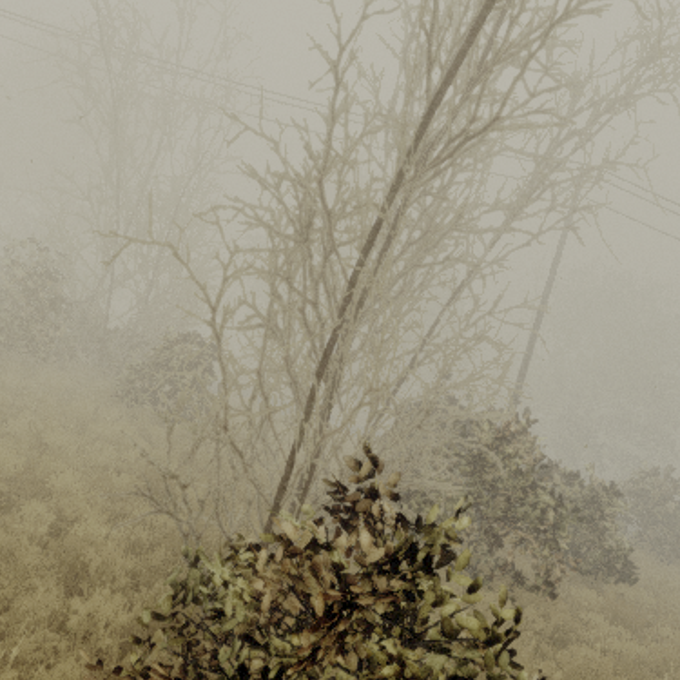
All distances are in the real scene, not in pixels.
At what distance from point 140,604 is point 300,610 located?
2.90 m

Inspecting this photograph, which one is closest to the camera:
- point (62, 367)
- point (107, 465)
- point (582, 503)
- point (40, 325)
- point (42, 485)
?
point (42, 485)

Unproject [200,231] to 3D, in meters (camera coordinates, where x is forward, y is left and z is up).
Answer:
(21.18, 5.09, 4.07)

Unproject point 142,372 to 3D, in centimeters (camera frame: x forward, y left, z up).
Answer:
(1614, 537, -82)

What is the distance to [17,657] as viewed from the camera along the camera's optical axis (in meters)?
5.01

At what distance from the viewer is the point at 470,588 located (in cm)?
295

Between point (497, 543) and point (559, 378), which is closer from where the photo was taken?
point (497, 543)

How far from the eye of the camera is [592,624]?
34.4 feet

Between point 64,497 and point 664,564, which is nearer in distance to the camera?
point 64,497

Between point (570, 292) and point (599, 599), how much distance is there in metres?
34.1

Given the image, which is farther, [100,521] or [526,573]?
[526,573]

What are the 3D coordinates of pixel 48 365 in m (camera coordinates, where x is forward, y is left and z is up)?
(18.35, 9.00, -0.70)

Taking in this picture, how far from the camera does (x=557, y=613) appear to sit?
967 cm

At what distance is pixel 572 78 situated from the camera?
10.4 meters

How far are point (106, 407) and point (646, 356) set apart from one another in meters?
34.9

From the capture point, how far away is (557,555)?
10.8 metres

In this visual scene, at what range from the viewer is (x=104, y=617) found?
17.5 feet

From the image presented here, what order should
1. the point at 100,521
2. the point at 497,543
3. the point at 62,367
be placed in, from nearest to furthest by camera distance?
the point at 100,521
the point at 497,543
the point at 62,367
